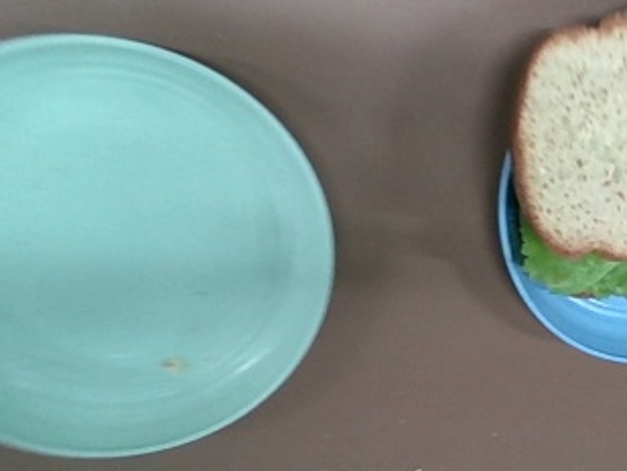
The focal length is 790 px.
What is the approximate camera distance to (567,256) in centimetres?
34.8

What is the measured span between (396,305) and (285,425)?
9.0 centimetres

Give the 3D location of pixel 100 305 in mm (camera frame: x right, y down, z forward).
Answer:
(-98, 33, 390)

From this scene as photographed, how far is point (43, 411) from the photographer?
401 millimetres

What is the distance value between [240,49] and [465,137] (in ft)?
0.375

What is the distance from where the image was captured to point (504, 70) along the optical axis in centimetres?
37.1

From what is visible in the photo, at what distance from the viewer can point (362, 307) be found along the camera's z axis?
0.410m

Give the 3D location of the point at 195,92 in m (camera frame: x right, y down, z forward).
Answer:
(-0.049, -0.061, 0.347)

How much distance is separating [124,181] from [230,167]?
0.047m

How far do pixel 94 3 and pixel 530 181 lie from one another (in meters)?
0.200

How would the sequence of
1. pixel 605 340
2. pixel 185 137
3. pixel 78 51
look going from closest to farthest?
pixel 78 51, pixel 185 137, pixel 605 340

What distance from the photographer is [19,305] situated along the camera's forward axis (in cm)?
38.6

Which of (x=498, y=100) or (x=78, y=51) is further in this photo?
(x=498, y=100)

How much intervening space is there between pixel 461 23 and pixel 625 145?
95mm

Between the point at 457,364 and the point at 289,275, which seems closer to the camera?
the point at 289,275

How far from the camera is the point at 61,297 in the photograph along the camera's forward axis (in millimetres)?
387

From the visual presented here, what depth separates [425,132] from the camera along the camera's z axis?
37.9cm

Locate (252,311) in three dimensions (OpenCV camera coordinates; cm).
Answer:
(-2.8, 3.7, 39.6)

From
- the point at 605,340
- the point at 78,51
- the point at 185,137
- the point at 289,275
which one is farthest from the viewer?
the point at 605,340

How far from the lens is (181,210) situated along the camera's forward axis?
1.230ft

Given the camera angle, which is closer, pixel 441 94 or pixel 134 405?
pixel 441 94

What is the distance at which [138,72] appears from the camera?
344 millimetres
